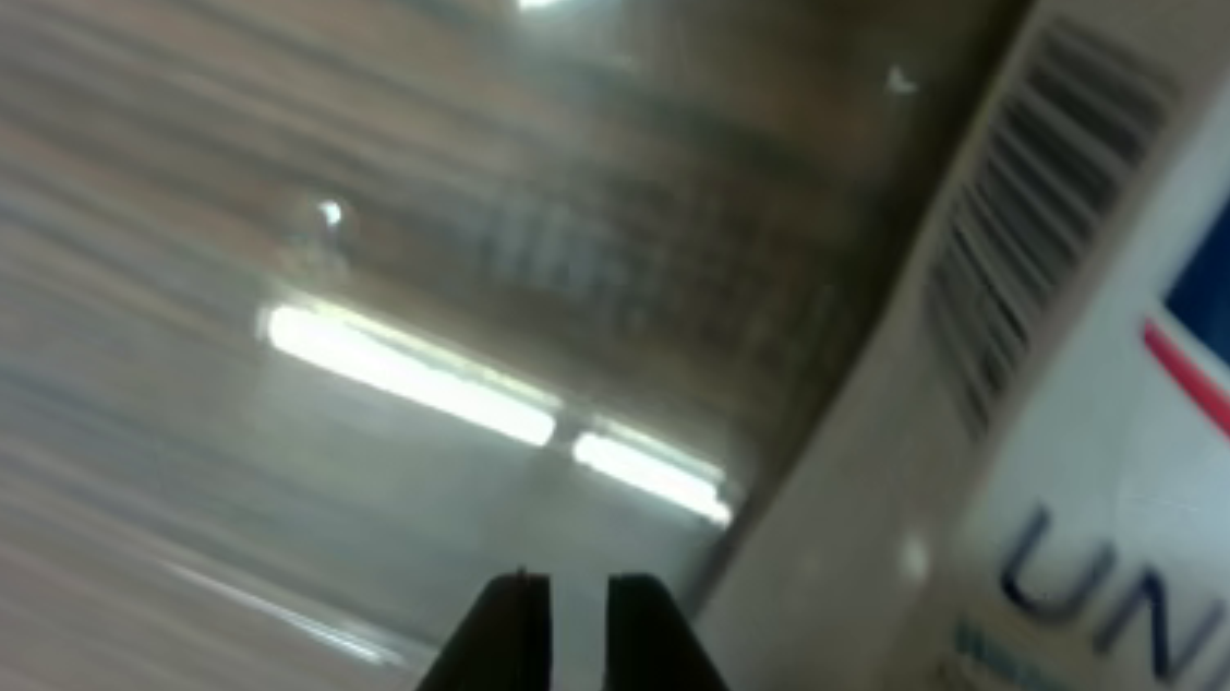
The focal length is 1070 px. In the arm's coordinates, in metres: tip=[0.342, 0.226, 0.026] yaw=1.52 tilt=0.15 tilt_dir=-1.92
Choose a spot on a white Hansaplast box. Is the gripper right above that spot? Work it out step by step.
White Hansaplast box: pixel (1169, 578)
Spot straight below the gripper: (601, 427)
Error right in the picture ≈ 0.046 m
Error up in the picture ≈ 0.017 m, after correcting for the viewing angle (in raw pixels, the point is below the landing spot)
Picture right, in the arm's axes = (cos(yaw), sin(yaw)) = (cos(1.52), sin(1.52)) = (0.051, 0.999)
Picture up, in the arm's axes = (-sin(yaw), cos(yaw)) = (-0.999, 0.051)
Move = error right × picture right + error up × picture up = 0.046 × (0.051, 0.999) + 0.017 × (-0.999, 0.051) = (-0.015, 0.047) m
Target = tip + move = (0.342, 0.226) + (-0.015, 0.047) = (0.327, 0.273) m
Length of the move = √((-0.015)² + 0.047²) = 0.049 m
Lined up (within 0.02 m)? 0.049 ≥ 0.02, so no
